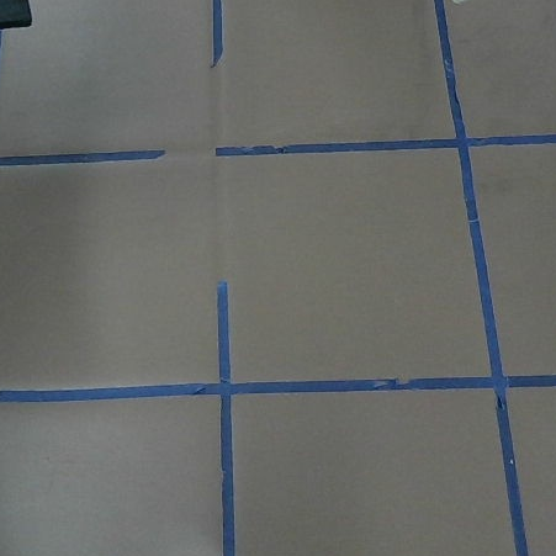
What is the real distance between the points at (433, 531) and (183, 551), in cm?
21.2
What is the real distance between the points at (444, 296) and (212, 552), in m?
0.310
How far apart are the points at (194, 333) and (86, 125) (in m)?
0.250
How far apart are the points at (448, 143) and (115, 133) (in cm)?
34.2
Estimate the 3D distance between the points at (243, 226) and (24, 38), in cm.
32.8
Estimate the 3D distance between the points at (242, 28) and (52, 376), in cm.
41.7
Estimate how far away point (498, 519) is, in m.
0.730
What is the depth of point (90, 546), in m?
0.738
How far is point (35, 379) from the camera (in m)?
0.799
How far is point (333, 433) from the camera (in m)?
0.766
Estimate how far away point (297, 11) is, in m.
0.948
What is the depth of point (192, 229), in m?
0.852
